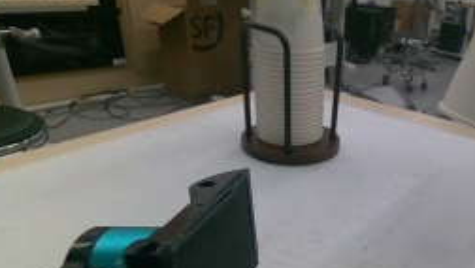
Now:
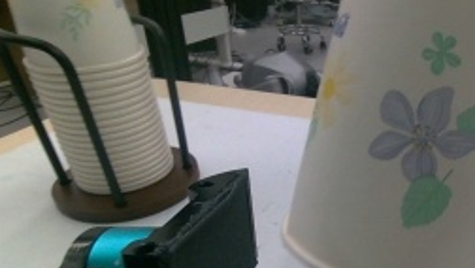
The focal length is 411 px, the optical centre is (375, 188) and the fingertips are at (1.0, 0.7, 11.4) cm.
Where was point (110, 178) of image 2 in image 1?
[286, 133]
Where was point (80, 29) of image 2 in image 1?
[296, 25]
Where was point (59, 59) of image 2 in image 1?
[283, 41]
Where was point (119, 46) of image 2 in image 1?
[314, 40]
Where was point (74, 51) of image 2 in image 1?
[289, 39]
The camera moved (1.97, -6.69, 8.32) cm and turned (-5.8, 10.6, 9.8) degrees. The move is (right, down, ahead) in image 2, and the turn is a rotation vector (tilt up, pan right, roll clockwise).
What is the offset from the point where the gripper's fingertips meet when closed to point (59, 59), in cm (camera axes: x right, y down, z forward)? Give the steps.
Same point in image 1: (283, 41)
Lens distortion: small
Without the rotation = (283, 41) rotated by (5.8, -10.6, -9.8) degrees = (162, 7)
Shift in x = 162 - 59 = 103 px
Pixels from centre = 162 - 375 = -213 px
Depth = (focal length * move right - pixels from centre * move ahead) / shift = (411 * 1.97 - (-213) * 8.32) / 103 = (809.67 - (-1772.16)) / 103 = 2581.83 / 103 = 25.1 cm
Right of the camera ≈ -19.6 cm
Down from the camera ≈ -8.0 cm
From the fingertips = (right, down, depth) - fingertips = (-19.6, -8.0, 25.1) - (1.0, 0.7, 11.4) = (-20.6, -8.7, 13.7) cm
Between the fingers? no
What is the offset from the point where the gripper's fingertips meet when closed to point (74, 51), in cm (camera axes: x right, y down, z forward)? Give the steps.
Same point in image 1: (289, 39)
Lens distortion: small
Without the rotation = (289, 39) rotated by (5.8, -10.6, -9.8) degrees = (169, 4)
Shift in x = 169 - 74 = 95 px
Pixels from centre = 169 - 375 = -206 px
Depth = (focal length * move right - pixels from centre * move ahead) / shift = (411 * 1.97 - (-206) * 8.32) / 95 = (809.67 - (-1713.92)) / 95 = 2523.59 / 95 = 26.6 cm
Right of the camera ≈ -19.8 cm
Down from the camera ≈ -8.9 cm
From the fingertips = (right, down, depth) - fingertips = (-19.8, -8.9, 26.6) - (1.0, 0.7, 11.4) = (-20.8, -9.6, 15.2) cm
Between the fingers? no
